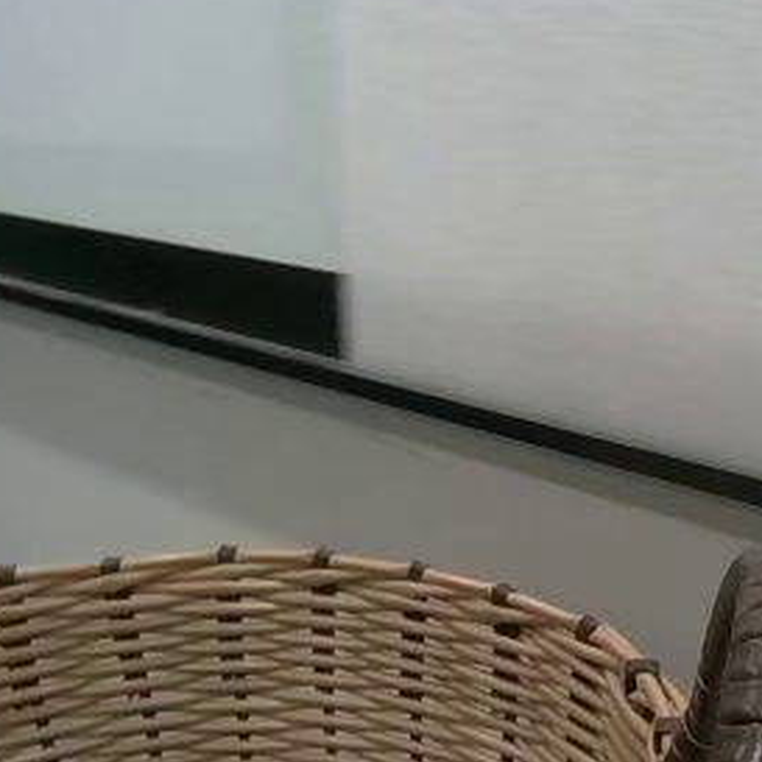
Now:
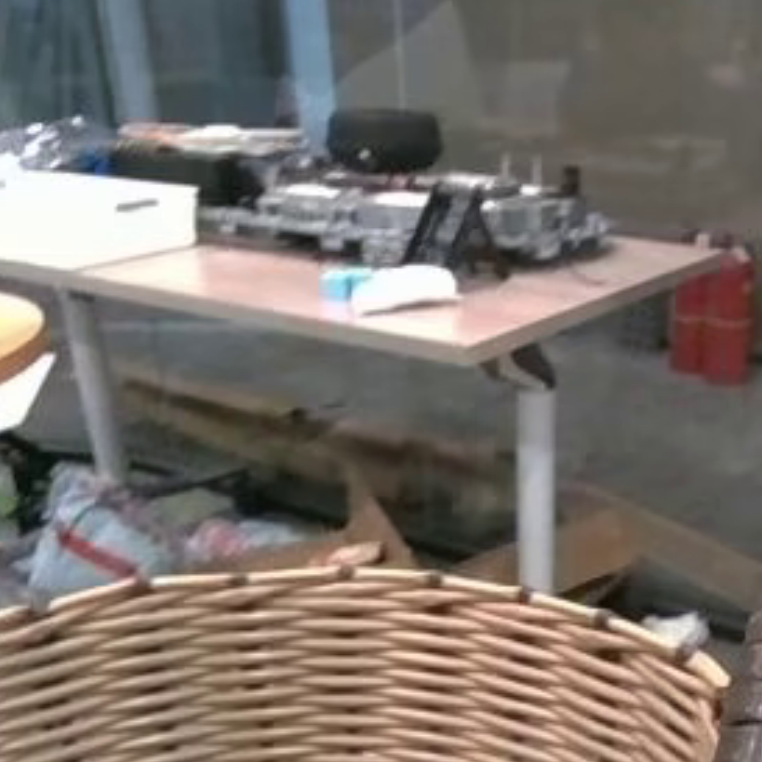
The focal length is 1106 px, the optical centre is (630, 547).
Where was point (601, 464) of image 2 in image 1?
hidden
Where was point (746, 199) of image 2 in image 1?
hidden
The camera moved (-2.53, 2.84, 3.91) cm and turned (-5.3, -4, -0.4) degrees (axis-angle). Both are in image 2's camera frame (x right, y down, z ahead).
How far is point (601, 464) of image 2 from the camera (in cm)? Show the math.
Match in image 1: hidden, so can't triangulate
Estimated depth ≈ 213.4 cm
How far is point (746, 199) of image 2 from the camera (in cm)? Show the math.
Match in image 1: hidden, so can't triangulate
Estimated depth ≈ 180.8 cm
